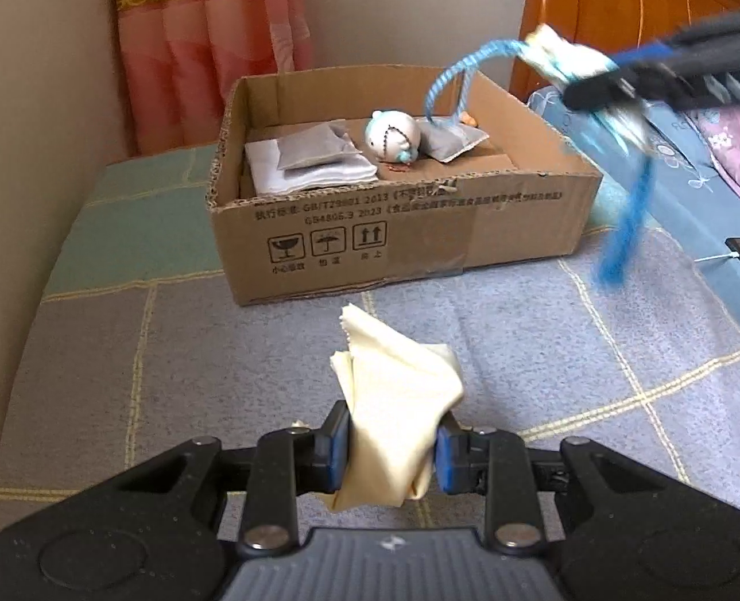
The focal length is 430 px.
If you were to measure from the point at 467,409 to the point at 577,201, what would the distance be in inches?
6.35

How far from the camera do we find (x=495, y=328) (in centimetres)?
25.9

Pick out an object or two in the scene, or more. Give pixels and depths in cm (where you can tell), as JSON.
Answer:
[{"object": "open cardboard box", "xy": [398, 235], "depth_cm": 25.2}, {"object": "folded white cloth", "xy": [312, 169], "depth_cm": 32.8}, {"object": "blue quilt", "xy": [713, 280]}, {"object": "crumpled pale yellow cloth", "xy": [398, 390], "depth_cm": 13.3}, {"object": "small round white plush toy", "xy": [392, 137], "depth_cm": 32.8}]

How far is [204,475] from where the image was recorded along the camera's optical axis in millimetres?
78

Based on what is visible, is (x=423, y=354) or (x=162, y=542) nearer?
(x=162, y=542)

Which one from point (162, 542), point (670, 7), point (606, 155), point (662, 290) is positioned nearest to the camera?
point (162, 542)

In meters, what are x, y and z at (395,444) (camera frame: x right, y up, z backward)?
(0.008, -0.044, -0.126)

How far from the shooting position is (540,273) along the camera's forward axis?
292 mm

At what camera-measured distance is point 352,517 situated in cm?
17.9

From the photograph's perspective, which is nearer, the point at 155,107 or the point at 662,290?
the point at 662,290

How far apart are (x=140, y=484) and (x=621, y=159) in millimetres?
919

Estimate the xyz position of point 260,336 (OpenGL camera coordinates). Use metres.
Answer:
(-0.066, -0.021, -0.252)

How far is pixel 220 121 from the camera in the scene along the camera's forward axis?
629mm

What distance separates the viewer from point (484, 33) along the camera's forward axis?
101.4 cm

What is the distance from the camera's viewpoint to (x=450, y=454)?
0.341ft

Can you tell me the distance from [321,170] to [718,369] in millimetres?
338

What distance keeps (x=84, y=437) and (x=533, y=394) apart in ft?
0.859

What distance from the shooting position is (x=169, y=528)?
0.057 metres
